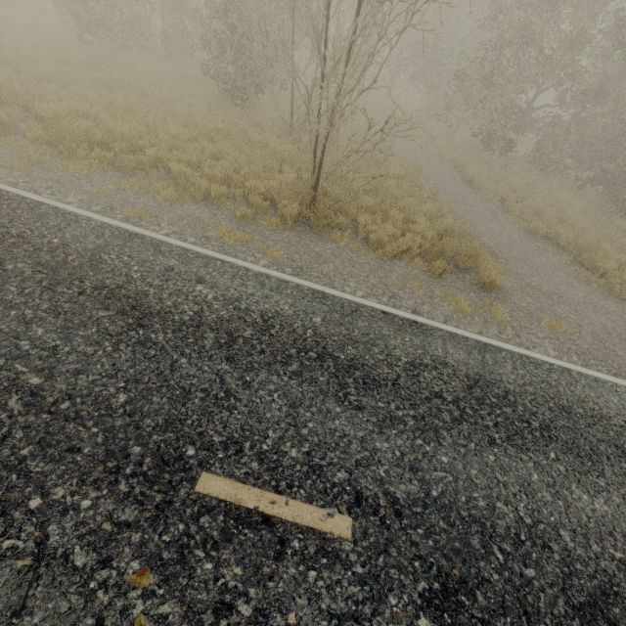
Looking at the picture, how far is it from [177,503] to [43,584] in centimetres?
94

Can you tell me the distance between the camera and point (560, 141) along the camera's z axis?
1773cm

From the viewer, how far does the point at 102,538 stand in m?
2.50

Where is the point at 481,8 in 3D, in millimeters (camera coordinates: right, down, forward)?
(7564, -13659, 14031)

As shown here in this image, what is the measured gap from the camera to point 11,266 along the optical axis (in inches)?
170

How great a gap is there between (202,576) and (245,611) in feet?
1.37

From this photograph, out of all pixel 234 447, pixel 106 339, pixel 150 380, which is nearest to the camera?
pixel 234 447

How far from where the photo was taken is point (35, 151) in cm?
726

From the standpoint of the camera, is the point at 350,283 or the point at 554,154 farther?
the point at 554,154

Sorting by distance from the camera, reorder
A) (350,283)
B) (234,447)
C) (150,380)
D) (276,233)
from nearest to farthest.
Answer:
(234,447) → (150,380) → (350,283) → (276,233)

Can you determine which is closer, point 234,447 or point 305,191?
point 234,447

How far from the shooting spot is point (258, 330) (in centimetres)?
454

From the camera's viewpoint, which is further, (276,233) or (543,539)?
(276,233)

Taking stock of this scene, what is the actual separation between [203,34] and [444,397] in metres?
18.8

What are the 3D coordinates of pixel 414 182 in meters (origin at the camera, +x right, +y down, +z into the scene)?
(3.67, -4.74, 11.36)

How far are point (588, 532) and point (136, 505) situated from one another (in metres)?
4.69

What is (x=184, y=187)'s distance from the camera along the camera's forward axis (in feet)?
24.7

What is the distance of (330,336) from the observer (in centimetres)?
479

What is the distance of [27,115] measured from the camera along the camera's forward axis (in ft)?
28.8

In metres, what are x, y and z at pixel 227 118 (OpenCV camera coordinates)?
(-3.27, -7.43, 11.98)

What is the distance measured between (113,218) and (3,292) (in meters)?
2.58

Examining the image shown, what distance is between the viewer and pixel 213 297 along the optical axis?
15.8ft

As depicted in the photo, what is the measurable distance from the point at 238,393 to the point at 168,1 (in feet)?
63.5
